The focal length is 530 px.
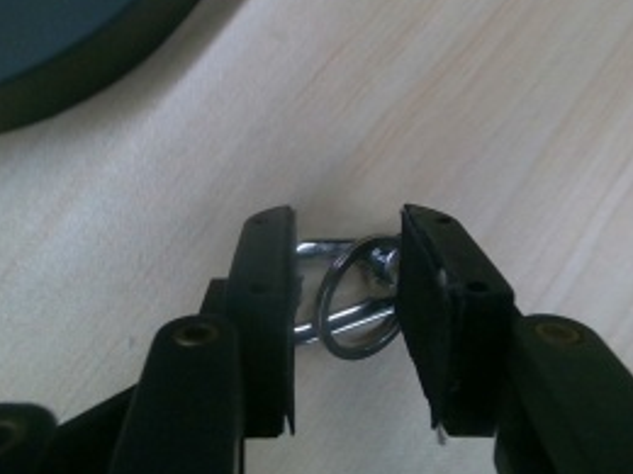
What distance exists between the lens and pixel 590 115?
14.0 cm

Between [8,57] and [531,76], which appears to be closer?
[8,57]

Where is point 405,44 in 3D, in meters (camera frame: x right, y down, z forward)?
(0.022, -0.048, 0.129)

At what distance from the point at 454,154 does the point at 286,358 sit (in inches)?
3.17

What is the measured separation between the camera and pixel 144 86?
0.117 m

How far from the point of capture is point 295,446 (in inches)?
4.99

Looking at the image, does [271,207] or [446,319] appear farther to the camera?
[271,207]

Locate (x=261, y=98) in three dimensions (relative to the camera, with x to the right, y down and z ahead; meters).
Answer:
(-0.013, -0.033, 0.122)

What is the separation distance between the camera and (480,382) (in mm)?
77

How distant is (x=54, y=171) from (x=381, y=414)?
0.095 m

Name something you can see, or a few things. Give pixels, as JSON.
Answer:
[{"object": "small metal key ring", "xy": [327, 309]}]

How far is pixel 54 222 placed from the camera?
0.374 feet

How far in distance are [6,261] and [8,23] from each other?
52 millimetres

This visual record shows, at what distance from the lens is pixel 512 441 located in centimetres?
7.3

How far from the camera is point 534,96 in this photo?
0.137 meters

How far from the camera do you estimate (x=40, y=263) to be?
0.373ft

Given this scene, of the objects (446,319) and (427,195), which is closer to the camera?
(446,319)

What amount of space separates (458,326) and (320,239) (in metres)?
0.056
